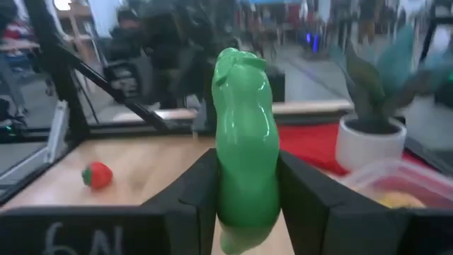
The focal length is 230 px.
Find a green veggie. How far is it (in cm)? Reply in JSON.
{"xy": [243, 142], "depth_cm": 9.0}
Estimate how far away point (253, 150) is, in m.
0.089
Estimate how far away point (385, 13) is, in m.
3.781
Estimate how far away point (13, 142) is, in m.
0.619
